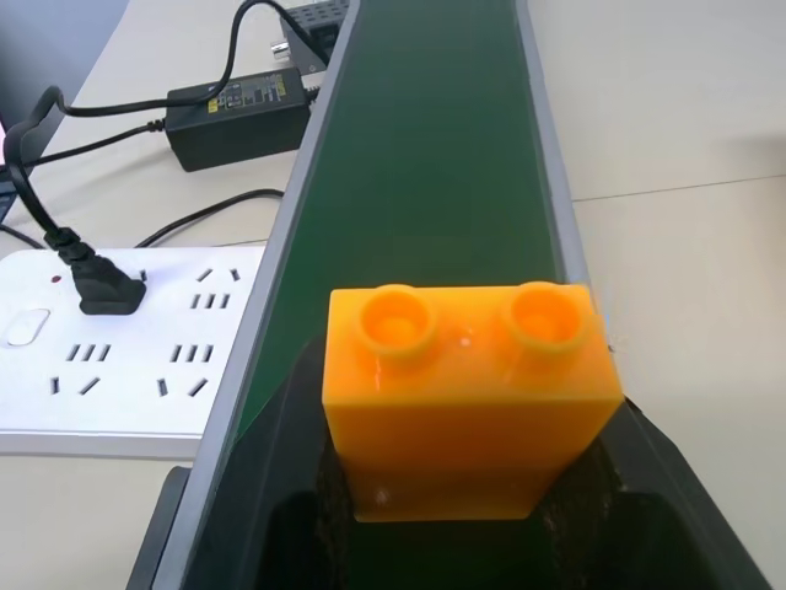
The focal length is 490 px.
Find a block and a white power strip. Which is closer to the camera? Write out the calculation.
Block: at (468, 392), depth: about 5.9 cm
White power strip: at (111, 349), depth: about 19.7 cm
Compare the depths: 5.9 < 19.7
Closer to the camera: block
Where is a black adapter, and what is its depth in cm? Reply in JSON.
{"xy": [240, 103], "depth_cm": 30.3}
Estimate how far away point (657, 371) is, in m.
0.195
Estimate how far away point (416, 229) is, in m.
0.152
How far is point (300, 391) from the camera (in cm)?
7.3
